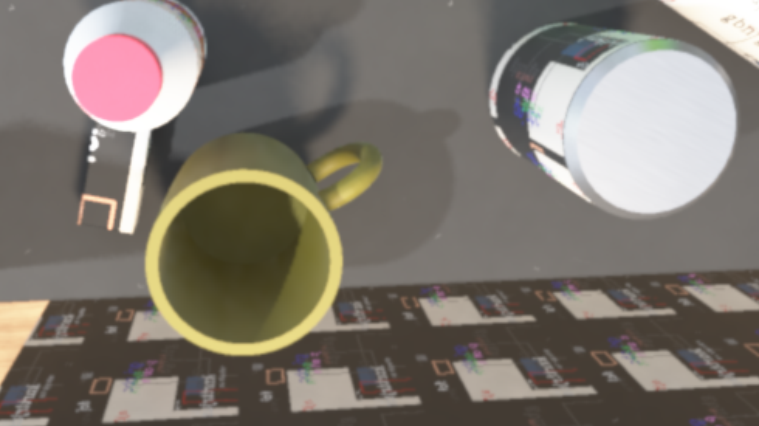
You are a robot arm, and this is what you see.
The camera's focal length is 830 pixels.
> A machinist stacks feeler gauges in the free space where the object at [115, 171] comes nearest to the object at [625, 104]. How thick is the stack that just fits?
around 17 cm
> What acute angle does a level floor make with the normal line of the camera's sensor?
around 71 degrees
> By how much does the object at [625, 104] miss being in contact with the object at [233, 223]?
around 7 cm
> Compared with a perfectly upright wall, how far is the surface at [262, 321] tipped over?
around 1 degree
